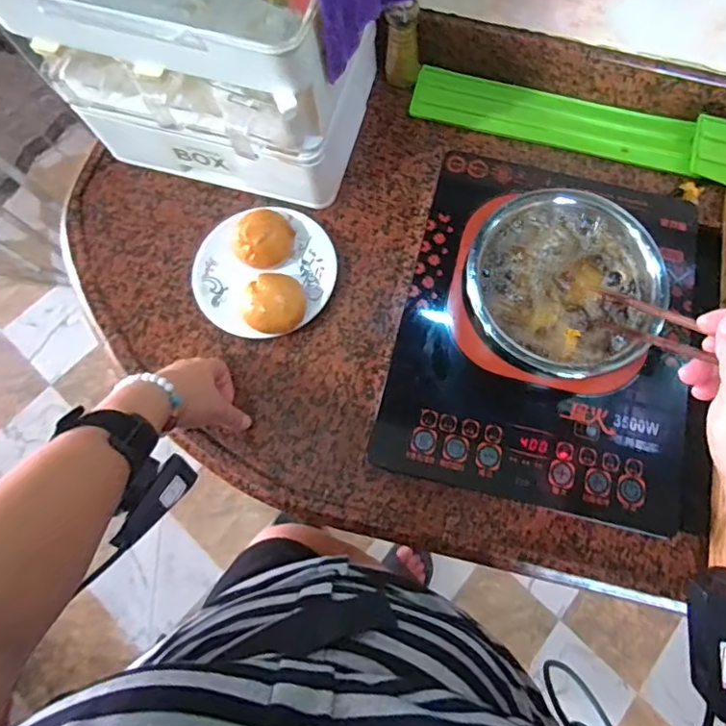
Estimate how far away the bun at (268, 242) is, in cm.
60.6
